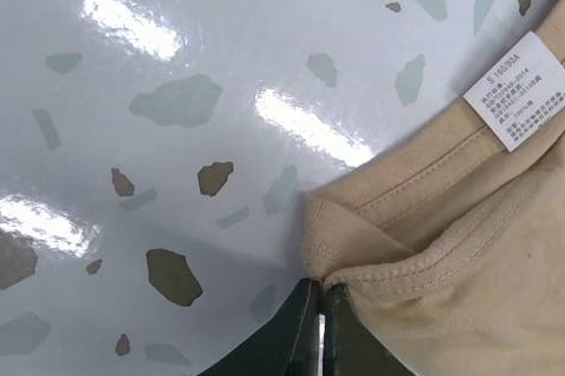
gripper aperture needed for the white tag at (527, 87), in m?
Just about 0.032 m.
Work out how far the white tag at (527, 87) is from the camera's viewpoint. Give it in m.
It's about 0.157 m away.
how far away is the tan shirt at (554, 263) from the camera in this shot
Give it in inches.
About 7.0 in from the camera.
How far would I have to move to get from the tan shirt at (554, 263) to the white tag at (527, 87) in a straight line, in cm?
About 6.9 cm.
